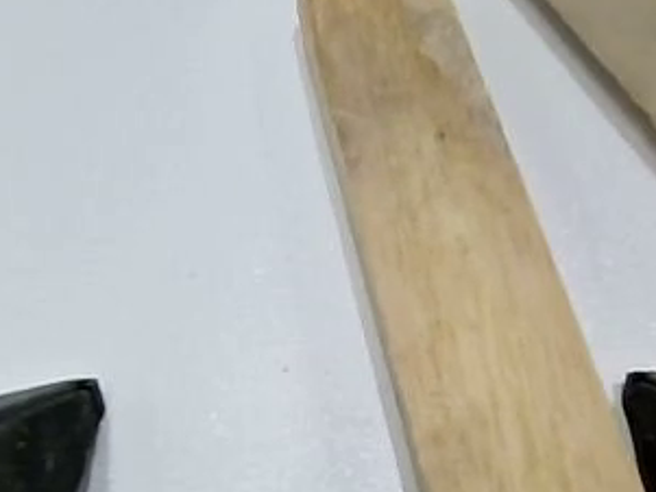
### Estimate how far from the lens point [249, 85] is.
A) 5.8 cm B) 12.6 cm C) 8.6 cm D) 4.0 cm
B

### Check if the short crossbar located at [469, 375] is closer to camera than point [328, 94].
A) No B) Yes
B

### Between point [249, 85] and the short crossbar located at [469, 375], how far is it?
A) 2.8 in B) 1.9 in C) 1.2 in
A

